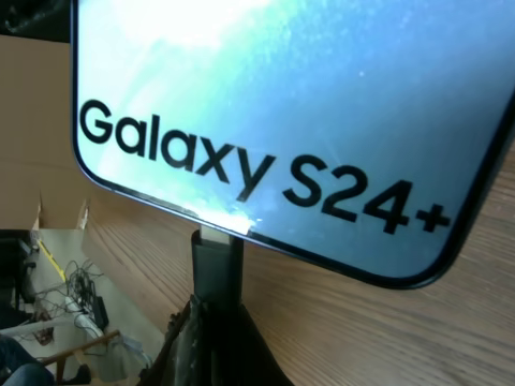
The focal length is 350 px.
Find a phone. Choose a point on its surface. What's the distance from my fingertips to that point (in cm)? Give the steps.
Where the fingertips would meet: pixel (224, 319), depth ≈ 9.5 cm
Phone: pixel (293, 97), depth ≈ 5.2 cm
Forward = object depth − fingertip depth = 5.2 − 9.5 = -4.3 cm
Right of the fingertips ≈ 1.0 cm
Down from the fingertips ≈ -4.9 cm
Total distance = √(forward² + right² + down²) = √((-4.3)² + 1.0² + (-4.9)²) = 6.6 cm
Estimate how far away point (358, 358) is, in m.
0.373
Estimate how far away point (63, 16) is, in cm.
9.3
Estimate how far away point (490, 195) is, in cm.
30.3
